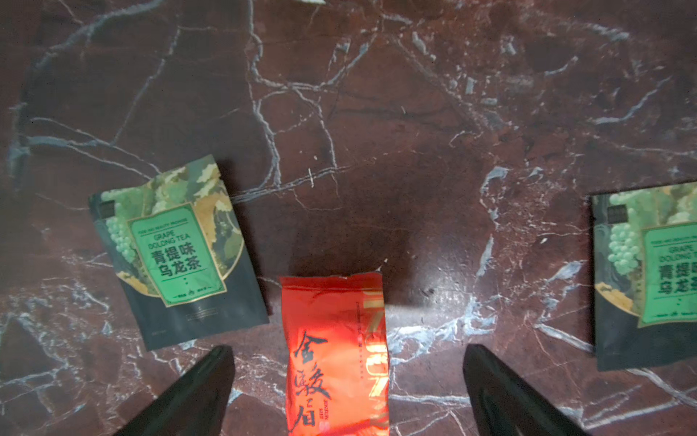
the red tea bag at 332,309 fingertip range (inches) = 1.2
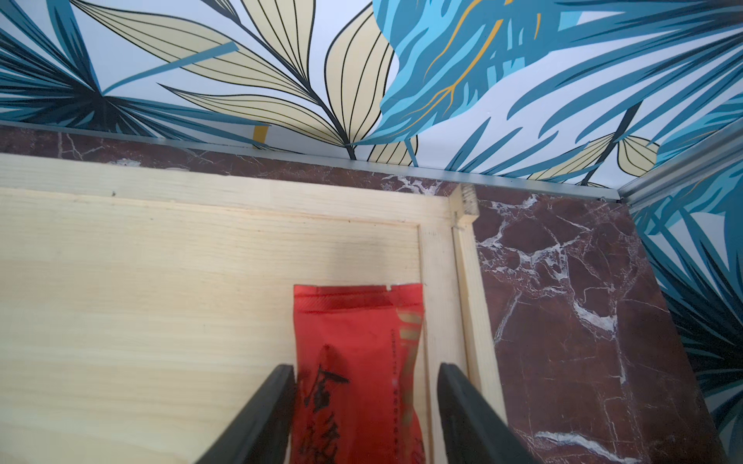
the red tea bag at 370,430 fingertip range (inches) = 0.6
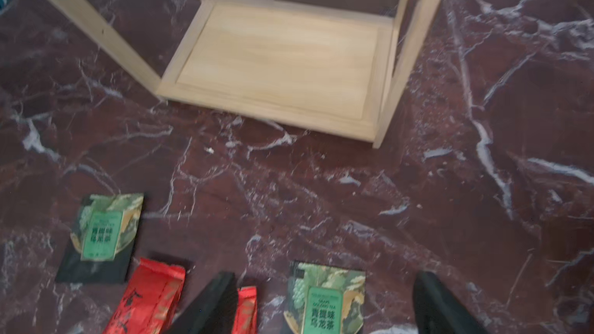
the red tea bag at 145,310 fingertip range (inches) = 10.3
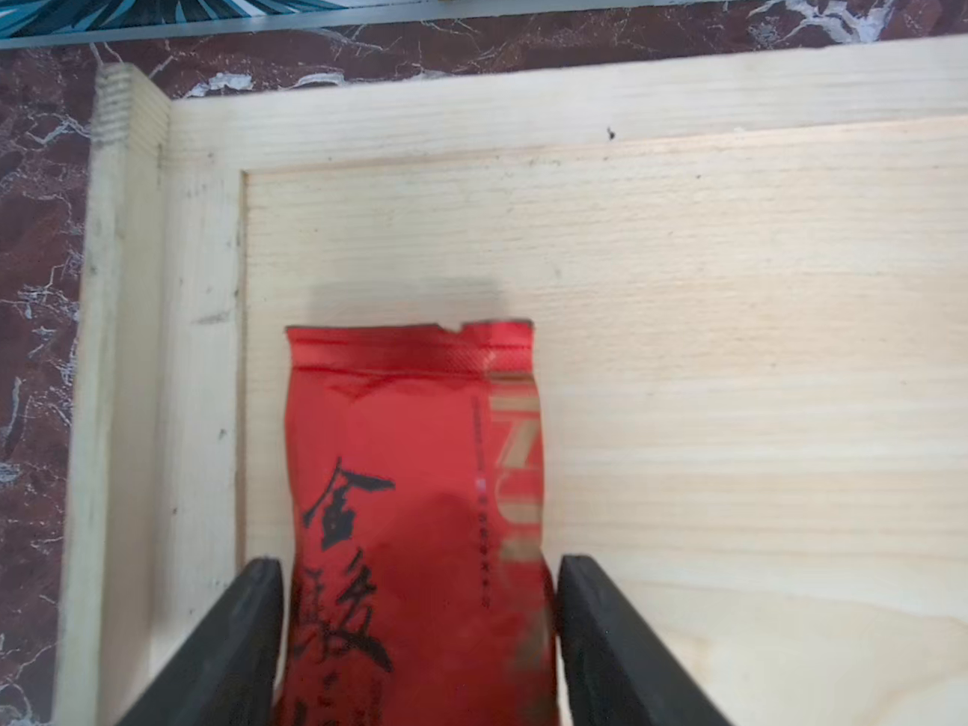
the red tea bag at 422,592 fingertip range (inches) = 0.7
